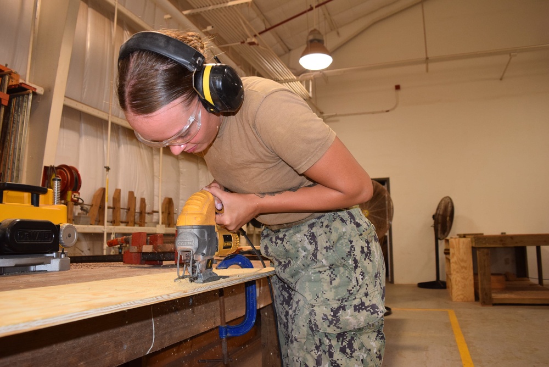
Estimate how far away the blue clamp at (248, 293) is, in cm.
157.5
